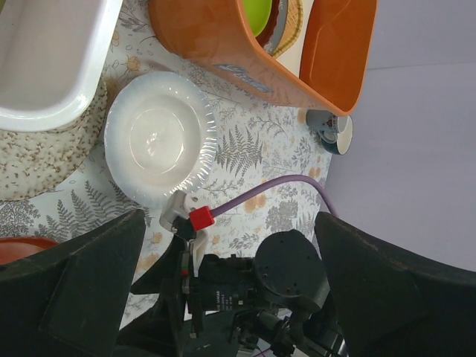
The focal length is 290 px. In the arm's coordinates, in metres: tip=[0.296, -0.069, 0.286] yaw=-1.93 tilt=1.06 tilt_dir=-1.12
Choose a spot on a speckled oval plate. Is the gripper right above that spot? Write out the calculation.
Speckled oval plate: at (37, 160)
Going straight down, the gripper lands at: (43, 166)
Gap right in the picture ≈ -0.004 m
Gap up in the picture ≈ 0.008 m
Picture right, in the arm's axes = (cos(yaw), sin(yaw)) = (cos(-1.93), sin(-1.93)) = (-0.352, -0.936)
Picture up, in the arm's axes = (-sin(yaw), cos(yaw)) = (0.936, -0.352)
Move = gap right * picture right + gap up * picture up = -0.004 * (-0.352, -0.936) + 0.008 * (0.936, -0.352) = (0.009, 0.001) m
New position = tip + move = (0.296, -0.069) + (0.009, 0.001) = (0.305, -0.068) m
Length of the move = sqrt(0.009^2 + 0.001^2) = 0.009 m
Lined up (within 0.02 m)? 0.009 < 0.02, so yes
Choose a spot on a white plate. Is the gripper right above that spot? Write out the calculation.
White plate: at (161, 126)
Going straight down, the gripper lands at: (43, 166)
Gap right in the picture ≈ 0.149 m
Gap up in the picture ≈ 0.041 m
Picture right, in the arm's axes = (cos(yaw), sin(yaw)) = (cos(-1.93), sin(-1.93)) = (-0.352, -0.936)
Picture up, in the arm's axes = (-sin(yaw), cos(yaw)) = (0.936, -0.352)
Move = gap right * picture right + gap up * picture up = 0.149 * (-0.352, -0.936) + 0.041 * (0.936, -0.352) = (-0.014, -0.154) m
New position = tip + move = (0.296, -0.069) + (-0.014, -0.154) = (0.282, -0.223) m
Length of the move = sqrt((-0.014)^2 + (-0.154)^2) = 0.155 m
Lined up (within 0.02 m)? 0.155 >= 0.02, so no
